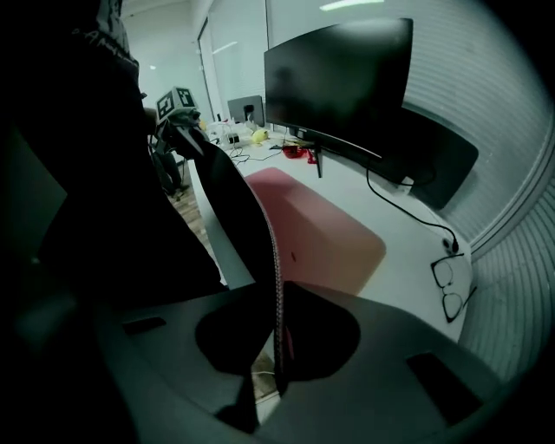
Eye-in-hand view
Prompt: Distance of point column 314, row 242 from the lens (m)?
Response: ~0.261m

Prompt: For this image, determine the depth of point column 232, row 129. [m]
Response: ~0.762m

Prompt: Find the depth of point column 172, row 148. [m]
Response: ~0.253m

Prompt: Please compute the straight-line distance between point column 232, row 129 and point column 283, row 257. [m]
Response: ~0.909m

